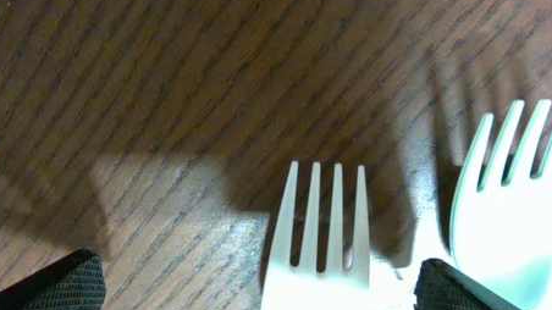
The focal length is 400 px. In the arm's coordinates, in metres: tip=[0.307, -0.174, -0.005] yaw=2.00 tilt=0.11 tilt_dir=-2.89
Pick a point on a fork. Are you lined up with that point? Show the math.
Fork: at (508, 209)
Where the gripper would land: (255, 264)
Offset right in the picture ~ 0.059 m
Offset up in the picture ~ 0.019 m
Picture right, in the arm's axes = (cos(yaw), sin(yaw)) = (cos(2.00), sin(2.00)) = (-0.416, 0.909)
Picture up, in the arm's axes = (-sin(yaw), cos(yaw)) = (-0.909, -0.416)
Move = offset right * picture right + offset up * picture up = 0.059 * (-0.416, 0.909) + 0.019 * (-0.909, -0.416) = (-0.042, 0.046) m
Target = tip + move = (0.307, -0.174) + (-0.042, 0.046) = (0.265, -0.128) m
Length of the move = sqrt((-0.042)**2 + 0.046**2) = 0.062 m
Lined up (within 0.02 m)? 0.062 >= 0.02, so no
